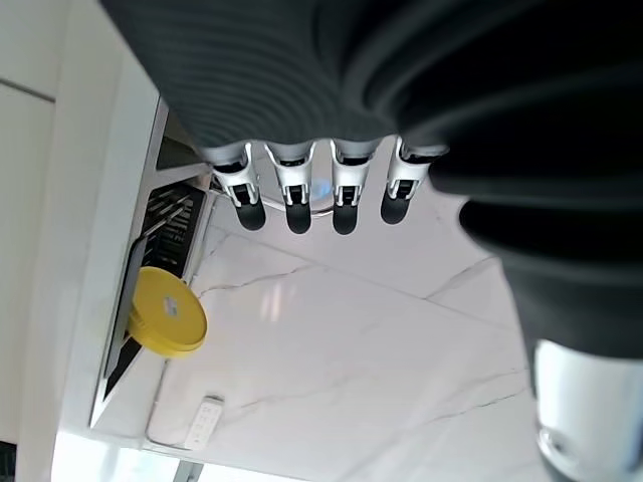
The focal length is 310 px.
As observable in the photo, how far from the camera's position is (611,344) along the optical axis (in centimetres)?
8.0

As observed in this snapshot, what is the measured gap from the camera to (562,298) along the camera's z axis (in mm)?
77

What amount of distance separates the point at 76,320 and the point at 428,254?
80.4 cm

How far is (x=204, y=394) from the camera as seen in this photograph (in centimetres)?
102.4

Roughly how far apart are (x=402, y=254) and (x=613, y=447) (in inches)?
31.75

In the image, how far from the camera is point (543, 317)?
0.088 m

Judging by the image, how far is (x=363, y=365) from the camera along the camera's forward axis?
3.351 feet

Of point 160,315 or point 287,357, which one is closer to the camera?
point 160,315

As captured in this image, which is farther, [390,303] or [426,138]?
[390,303]

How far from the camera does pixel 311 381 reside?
3.390 feet

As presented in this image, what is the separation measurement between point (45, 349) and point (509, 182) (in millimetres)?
442

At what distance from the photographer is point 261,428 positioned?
108.4cm

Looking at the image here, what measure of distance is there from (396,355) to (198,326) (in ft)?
2.269

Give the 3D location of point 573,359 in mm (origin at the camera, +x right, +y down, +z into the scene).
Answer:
(73, 30, 94)

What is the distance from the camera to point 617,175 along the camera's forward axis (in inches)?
2.03

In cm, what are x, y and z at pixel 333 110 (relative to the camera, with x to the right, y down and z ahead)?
(0.1, -3.9, 8.3)

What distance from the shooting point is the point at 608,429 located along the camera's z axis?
0.102 metres

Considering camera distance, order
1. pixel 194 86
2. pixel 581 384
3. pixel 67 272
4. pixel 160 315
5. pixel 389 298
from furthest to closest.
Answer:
pixel 389 298 → pixel 160 315 → pixel 67 272 → pixel 581 384 → pixel 194 86

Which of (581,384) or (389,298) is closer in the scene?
(581,384)

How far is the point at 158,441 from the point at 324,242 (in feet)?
2.969

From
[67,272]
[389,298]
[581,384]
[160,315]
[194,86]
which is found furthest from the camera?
[389,298]

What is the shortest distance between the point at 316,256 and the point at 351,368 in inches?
15.75

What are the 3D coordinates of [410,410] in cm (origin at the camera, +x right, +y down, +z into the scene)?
(28.1, 52.1, 108.4)
